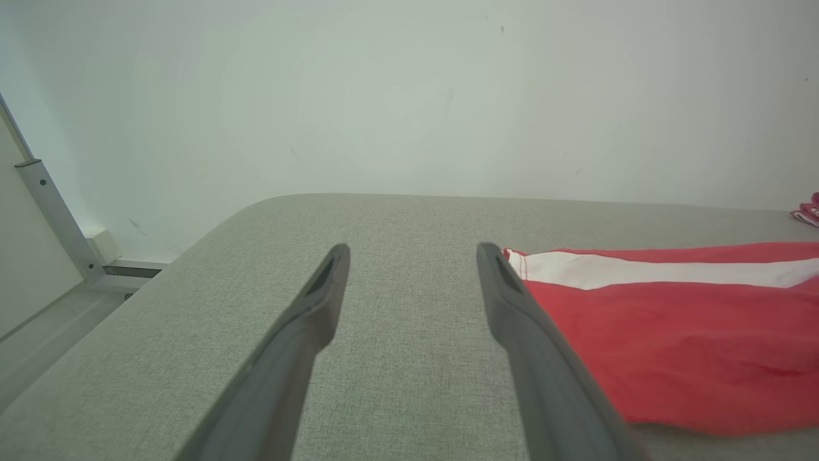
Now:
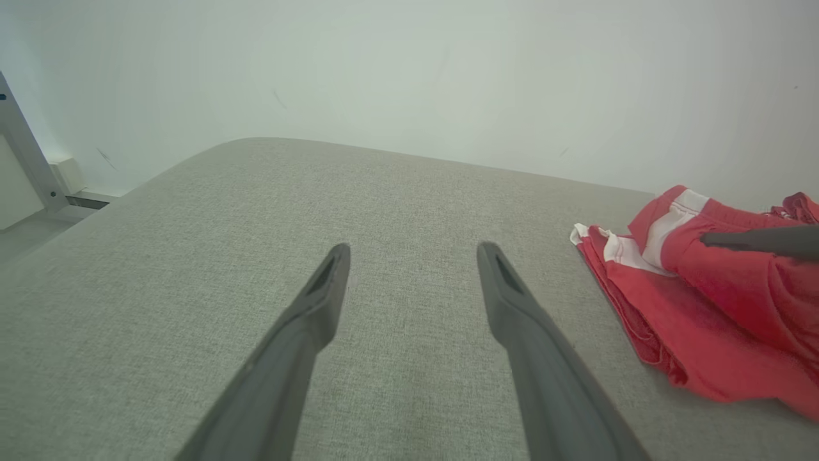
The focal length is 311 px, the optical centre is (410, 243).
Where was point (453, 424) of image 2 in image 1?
out of view
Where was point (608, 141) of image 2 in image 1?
[619, 153]
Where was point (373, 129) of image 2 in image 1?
[385, 171]
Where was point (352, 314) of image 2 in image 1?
[395, 373]
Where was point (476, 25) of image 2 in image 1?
[473, 64]
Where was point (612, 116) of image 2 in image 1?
[619, 129]
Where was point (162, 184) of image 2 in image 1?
[197, 255]
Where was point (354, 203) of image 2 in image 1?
[380, 255]
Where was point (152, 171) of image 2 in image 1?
[181, 234]
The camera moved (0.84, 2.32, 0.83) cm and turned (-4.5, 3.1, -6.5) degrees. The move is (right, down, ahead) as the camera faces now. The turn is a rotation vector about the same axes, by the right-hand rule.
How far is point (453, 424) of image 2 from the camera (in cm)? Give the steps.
Match in image 1: out of view, so can't triangulate
Depth ≈ 17.5 cm
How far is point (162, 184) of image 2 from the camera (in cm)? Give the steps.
Match in image 1: (197, 255)
Lens distortion: too large to triangulate
Depth ≈ 34.2 cm
